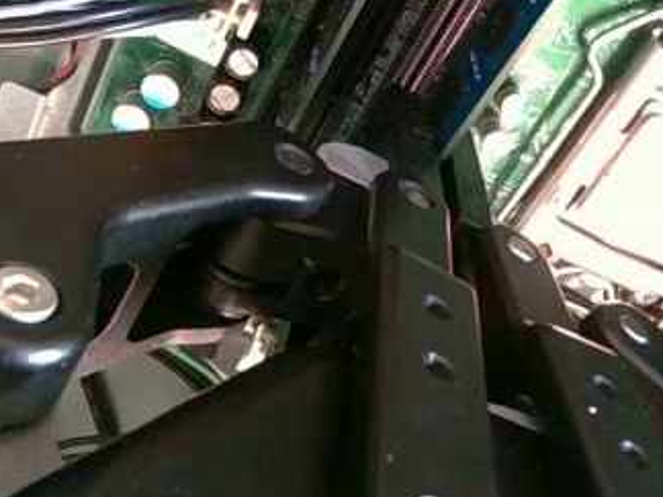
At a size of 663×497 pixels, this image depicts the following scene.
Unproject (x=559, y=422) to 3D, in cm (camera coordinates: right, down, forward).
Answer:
(2.6, 2.0, 9.3)

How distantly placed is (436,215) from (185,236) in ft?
0.128

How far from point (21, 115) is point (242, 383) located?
0.405 feet

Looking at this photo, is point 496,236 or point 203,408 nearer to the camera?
point 203,408

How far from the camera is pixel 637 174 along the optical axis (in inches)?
6.88

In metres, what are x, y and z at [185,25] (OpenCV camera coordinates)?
(-0.024, -0.037, 0.135)

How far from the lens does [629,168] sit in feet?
0.570

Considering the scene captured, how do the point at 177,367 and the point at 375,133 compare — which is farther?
the point at 177,367

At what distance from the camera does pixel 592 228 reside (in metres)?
0.183

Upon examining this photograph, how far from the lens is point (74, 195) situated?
0.089 meters

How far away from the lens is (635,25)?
0.158 m

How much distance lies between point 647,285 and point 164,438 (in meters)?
0.148

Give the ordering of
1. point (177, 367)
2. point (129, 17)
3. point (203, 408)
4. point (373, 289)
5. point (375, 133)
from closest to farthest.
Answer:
point (203, 408)
point (373, 289)
point (129, 17)
point (375, 133)
point (177, 367)

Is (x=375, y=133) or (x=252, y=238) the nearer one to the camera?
(x=252, y=238)

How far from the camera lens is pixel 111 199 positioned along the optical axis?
0.091 meters

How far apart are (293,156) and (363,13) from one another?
1.84 inches

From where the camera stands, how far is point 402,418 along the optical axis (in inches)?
3.11

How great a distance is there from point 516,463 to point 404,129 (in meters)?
0.073

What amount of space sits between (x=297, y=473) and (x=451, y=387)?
1.9 cm

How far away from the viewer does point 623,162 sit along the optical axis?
0.173 metres

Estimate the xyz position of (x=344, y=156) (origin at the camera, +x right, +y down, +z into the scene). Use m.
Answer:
(0.002, -0.015, 0.133)

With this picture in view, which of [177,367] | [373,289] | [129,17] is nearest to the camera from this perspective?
[373,289]

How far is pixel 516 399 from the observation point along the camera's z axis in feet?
0.339
